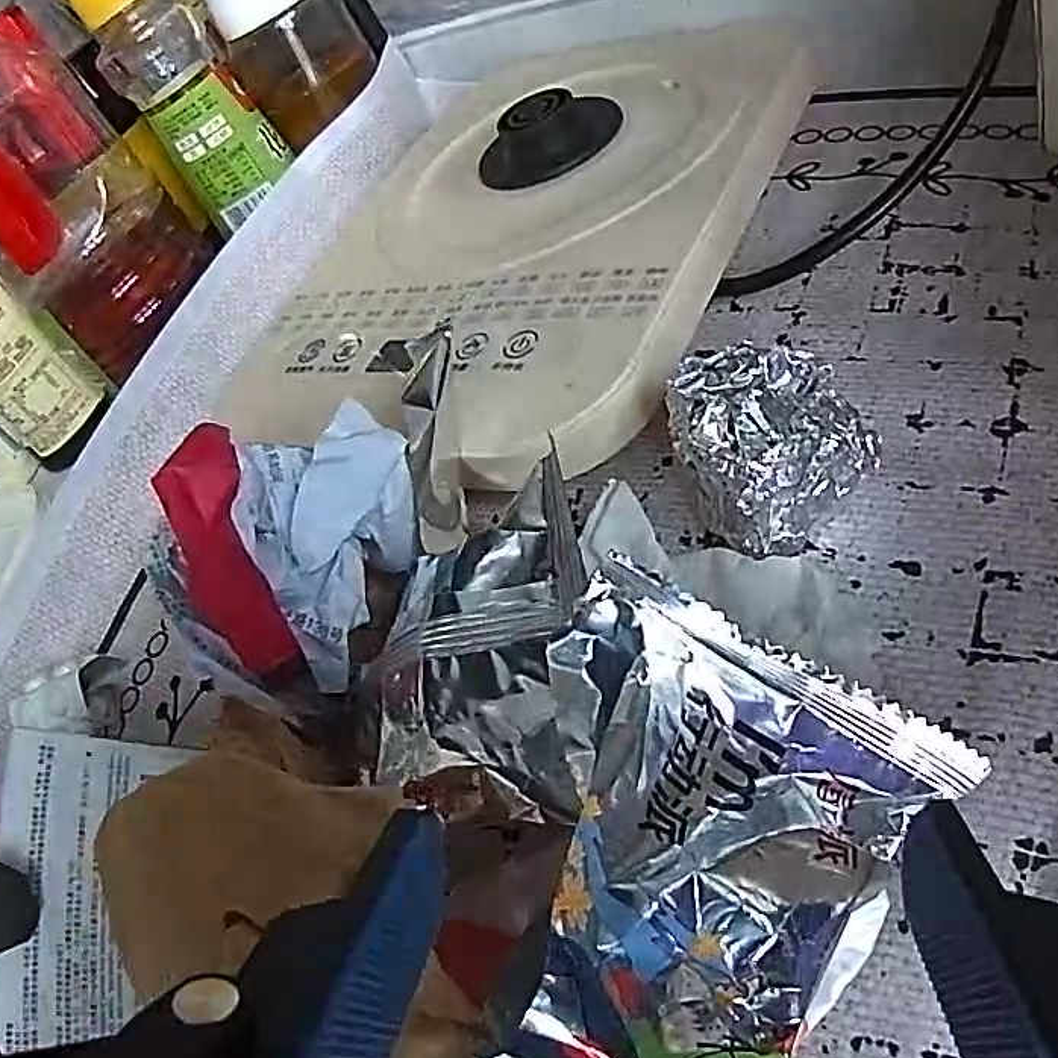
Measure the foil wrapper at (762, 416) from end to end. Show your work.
Actual size ≈ 4.7 cm
Opposite edges: (733, 346), (812, 532)
Size in the image = √((812 − 733)² + (532 − 346)²) = 202 px
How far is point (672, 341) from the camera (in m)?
0.239
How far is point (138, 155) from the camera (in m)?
0.346
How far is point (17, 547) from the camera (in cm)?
33.1
